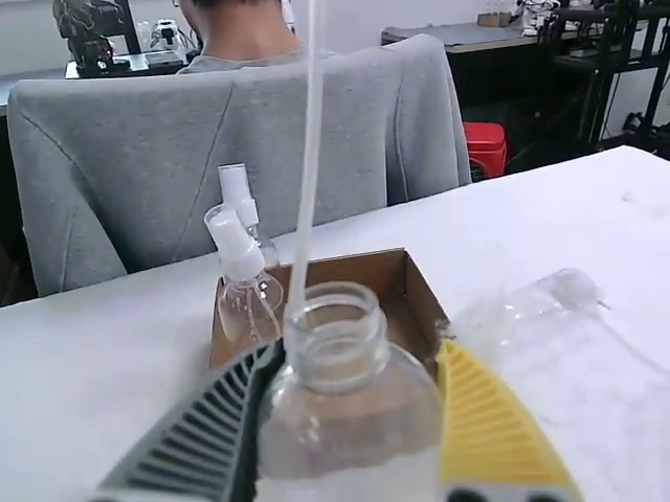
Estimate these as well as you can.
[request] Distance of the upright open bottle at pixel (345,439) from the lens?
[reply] About 10.3cm.
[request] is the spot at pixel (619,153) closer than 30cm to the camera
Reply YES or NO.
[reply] NO.
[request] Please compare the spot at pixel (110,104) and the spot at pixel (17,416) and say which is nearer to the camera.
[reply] The spot at pixel (17,416).
